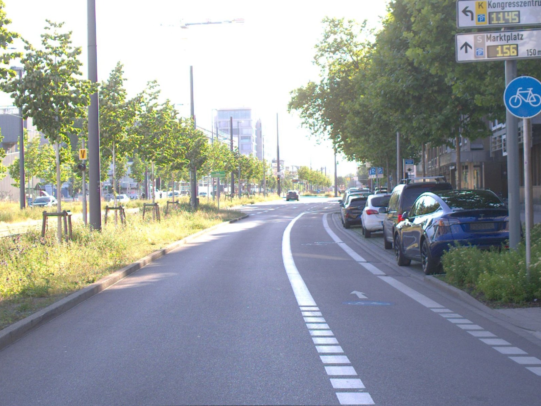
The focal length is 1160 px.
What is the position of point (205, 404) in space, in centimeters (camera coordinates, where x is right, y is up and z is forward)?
(-46, -142, 825)

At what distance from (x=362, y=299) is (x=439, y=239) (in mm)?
5667

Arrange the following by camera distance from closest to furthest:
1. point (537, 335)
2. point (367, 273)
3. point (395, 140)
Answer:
point (537, 335)
point (367, 273)
point (395, 140)

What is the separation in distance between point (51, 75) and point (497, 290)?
44.0ft

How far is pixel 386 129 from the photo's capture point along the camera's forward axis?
189ft

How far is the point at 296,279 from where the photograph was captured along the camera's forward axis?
21.2 m

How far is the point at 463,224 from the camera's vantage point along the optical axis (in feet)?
71.9

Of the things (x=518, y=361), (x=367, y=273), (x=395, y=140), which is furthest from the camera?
(x=395, y=140)

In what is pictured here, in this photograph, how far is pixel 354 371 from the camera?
9831mm

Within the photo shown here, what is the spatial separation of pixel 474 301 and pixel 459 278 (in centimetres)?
261

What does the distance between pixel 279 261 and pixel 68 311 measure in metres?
13.0

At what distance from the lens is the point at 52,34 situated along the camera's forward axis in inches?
1062

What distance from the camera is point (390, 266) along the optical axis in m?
25.6

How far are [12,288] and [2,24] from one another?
391cm

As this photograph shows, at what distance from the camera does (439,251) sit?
22395mm

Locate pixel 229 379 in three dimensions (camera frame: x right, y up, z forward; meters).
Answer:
(-0.33, -1.41, 9.27)

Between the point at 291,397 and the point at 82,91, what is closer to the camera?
the point at 291,397

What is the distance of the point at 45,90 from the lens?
26.3 metres

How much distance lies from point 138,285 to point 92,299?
3120mm

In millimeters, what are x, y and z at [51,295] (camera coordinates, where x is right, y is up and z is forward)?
(-3023, -1275, 15977)

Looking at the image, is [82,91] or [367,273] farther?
[82,91]

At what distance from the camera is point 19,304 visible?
14.8m

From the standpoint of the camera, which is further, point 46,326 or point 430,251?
point 430,251
